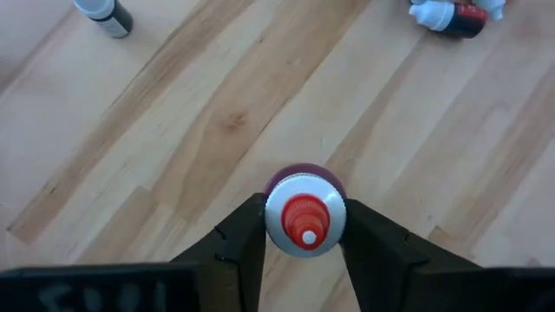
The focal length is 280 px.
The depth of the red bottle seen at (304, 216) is 8.7 cm.
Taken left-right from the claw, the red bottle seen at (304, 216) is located 0.2 cm to the left.
